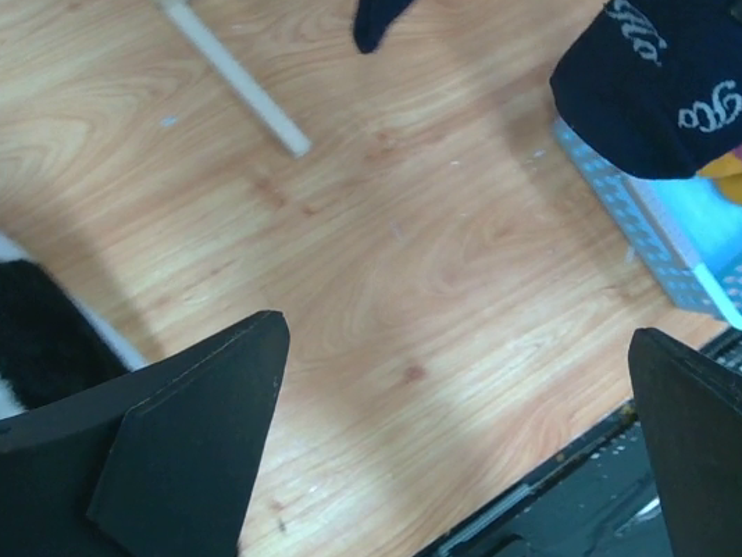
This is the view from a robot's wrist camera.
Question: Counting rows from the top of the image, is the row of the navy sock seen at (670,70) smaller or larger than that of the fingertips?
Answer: smaller

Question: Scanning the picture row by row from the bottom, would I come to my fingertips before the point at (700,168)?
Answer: yes

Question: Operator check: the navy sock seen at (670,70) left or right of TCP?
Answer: right

